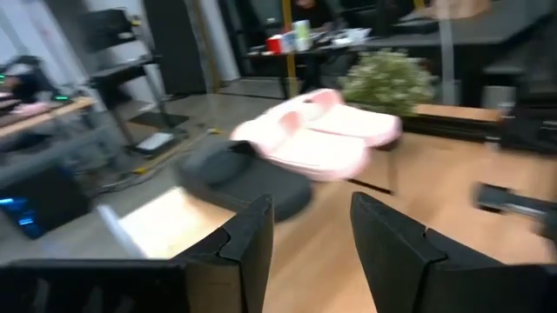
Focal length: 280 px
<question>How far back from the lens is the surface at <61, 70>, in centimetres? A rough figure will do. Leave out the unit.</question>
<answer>338</answer>
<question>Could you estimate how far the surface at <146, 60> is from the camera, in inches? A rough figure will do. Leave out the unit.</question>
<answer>122</answer>
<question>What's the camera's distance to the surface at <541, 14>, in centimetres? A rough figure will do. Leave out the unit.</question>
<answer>89</answer>
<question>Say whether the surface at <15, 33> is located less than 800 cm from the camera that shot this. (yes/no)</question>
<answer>yes</answer>
